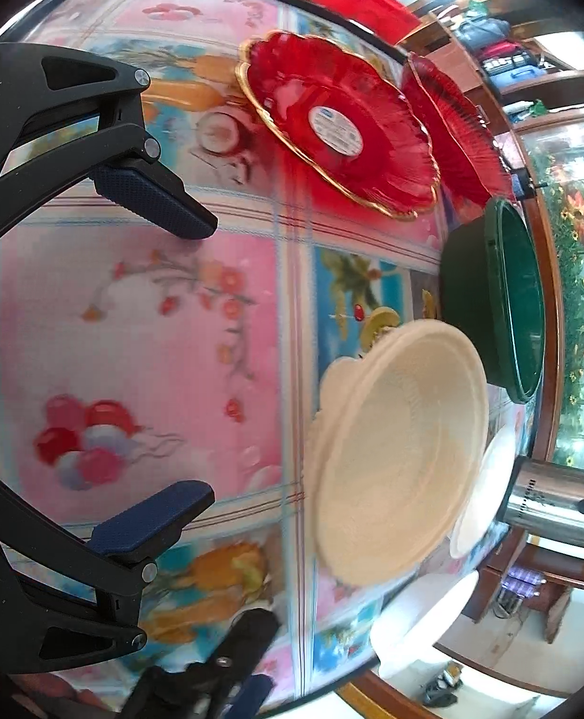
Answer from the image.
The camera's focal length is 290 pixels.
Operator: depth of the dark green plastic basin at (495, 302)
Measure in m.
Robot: 0.156 meters
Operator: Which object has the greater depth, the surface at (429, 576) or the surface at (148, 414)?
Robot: The surface at (429, 576)
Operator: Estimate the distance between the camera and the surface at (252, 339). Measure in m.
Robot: 0.130 meters
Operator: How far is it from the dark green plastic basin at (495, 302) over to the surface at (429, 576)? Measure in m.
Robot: 0.266 meters
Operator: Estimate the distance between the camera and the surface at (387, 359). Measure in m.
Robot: 0.107 meters
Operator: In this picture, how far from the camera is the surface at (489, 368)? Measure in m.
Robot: 0.187 meters
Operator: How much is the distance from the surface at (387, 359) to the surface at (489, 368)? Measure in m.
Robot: 0.140 meters
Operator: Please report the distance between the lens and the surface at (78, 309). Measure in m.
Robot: 0.090 meters
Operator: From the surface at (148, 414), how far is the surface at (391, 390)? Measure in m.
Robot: 0.134 meters
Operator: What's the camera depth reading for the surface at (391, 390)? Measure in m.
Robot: 0.169 meters
